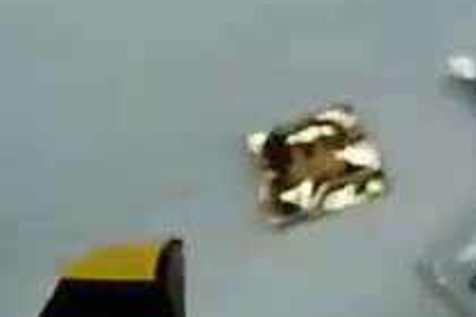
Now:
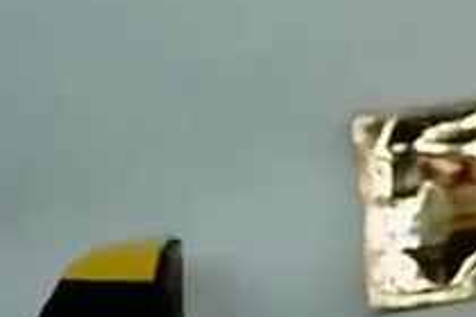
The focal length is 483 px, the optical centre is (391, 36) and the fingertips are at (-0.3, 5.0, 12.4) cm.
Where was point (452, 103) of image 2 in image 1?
[299, 118]
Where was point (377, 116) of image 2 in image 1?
[259, 133]
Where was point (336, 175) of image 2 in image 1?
[235, 171]
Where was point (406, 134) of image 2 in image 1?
[277, 139]
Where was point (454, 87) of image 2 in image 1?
[300, 110]
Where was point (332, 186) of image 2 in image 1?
[238, 174]
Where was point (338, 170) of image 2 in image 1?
[236, 168]
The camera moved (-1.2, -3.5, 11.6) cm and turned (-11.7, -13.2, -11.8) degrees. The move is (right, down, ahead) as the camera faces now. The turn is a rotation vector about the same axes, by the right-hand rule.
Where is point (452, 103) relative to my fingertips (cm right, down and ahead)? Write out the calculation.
Match in image 1: (299, 118)
Lens distortion: small
With the camera's turn undone = (299, 118) rotated by (11.7, 13.2, 11.8) degrees = (407, 10)
Disparity in y = 10 - 103 = -93 px
Pixels from centre = 10 - 36 = -26 px
Depth = (focal length × move down - pixels from centre × move ahead) / disparity = (483 × (-3.5) - (-26) × 11.6) / (-93) = (-1690.5 - (-301.6)) / (-93) = -1388.9 / (-93) = 14.9 cm
Right of the camera = (x - centre x) × depth / focal length = (452 - 391) × 14.9 / 483 = 1.9 cm
Down from the camera = (y - centre y) × depth / focal length = (103 - 36) × 14.9 / 483 = 2.1 cm
From the fingertips = (right, down, depth) - fingertips = (1.9, 2.1, 14.9) - (-0.3, 5.0, 12.4) = (2.2, -2.9, 2.5) cm
Would closing now pinch that exact spot? no
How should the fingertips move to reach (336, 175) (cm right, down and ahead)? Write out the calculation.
Match in image 1: (235, 171)
Lens distortion: large, but it mostly cancels out here
With the camera's turn undone = (235, 171) rotated by (11.7, 13.2, 11.8) degrees = (341, 45)
Disparity in y = 45 - 175 = -130 px
Pixels from centre = 45 - 36 = 9 px
Depth = (focal length × move down - pixels from centre × move ahead) / disparity = (483 × (-3.5) - 9 × 11.6) / (-130) = (-1690.5 - 104.4) / (-130) = -1794.9 / (-130) = 13.8 cm
Right of the camera = (x - centre x) × depth / focal length = (336 - 391) × 13.8 / 483 = -1.6 cm
Down from the camera = (y - centre y) × depth / focal length = (175 - 36) × 13.8 / 483 = 4.0 cm
From the fingertips = (right, down, depth) - fingertips = (-1.6, 4.0, 13.8) - (-0.3, 5.0, 12.4) = (-1.3, -1.0, 1.4) cm
Would closing now pinch that exact spot? maybe
